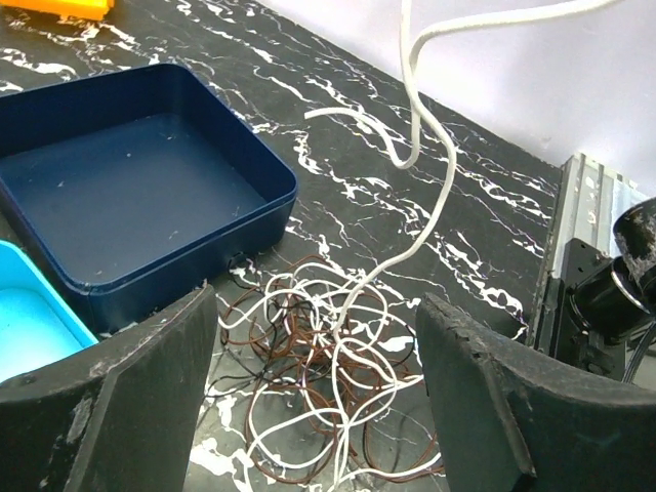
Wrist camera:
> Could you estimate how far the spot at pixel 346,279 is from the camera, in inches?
about 15.0 in
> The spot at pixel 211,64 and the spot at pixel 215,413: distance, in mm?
about 397 mm
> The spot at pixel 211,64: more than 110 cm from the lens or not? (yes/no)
no
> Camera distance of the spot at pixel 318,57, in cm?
about 58.9 cm
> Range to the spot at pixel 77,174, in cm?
about 36.2 cm
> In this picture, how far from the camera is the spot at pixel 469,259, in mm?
about 442 mm
